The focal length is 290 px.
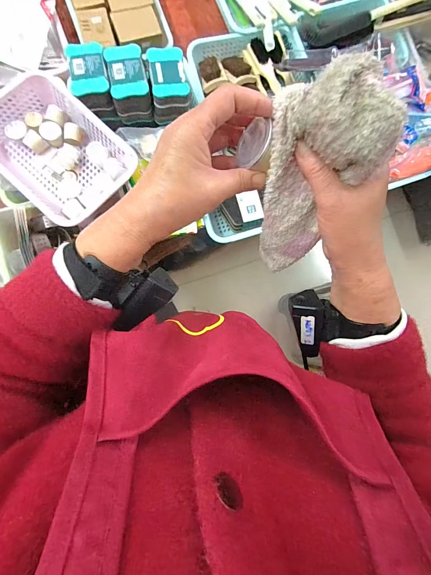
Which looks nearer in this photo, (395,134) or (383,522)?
(383,522)

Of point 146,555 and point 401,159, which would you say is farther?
point 401,159

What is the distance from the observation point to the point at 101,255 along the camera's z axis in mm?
229

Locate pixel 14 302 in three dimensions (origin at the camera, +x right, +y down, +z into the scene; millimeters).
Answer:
(-156, 11, 225)

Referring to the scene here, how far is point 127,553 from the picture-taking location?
12.0 cm

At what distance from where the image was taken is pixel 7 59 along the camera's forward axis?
68.3cm

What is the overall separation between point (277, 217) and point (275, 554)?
9.12 inches

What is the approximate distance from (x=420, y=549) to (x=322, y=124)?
241 millimetres

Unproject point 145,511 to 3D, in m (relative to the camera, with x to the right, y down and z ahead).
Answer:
(-0.033, 0.104, 0.135)

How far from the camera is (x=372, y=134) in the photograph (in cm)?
19.1

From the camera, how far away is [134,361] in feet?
0.700

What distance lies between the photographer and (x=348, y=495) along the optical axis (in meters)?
0.161

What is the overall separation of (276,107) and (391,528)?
268 millimetres

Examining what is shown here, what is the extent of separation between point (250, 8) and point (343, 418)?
1043 mm

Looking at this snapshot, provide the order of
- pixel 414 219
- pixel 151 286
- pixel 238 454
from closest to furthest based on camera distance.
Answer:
pixel 238 454, pixel 151 286, pixel 414 219

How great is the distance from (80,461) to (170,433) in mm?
51

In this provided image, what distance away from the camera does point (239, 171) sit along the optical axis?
0.239 m

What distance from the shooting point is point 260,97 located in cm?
21.6

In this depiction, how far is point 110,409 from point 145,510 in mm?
62

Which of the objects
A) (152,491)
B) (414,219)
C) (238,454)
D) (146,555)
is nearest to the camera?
(146,555)

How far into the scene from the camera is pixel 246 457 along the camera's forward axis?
174 millimetres

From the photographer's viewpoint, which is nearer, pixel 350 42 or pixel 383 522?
pixel 383 522

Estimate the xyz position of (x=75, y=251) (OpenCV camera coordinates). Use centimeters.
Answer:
(-11.3, -2.9, 23.3)
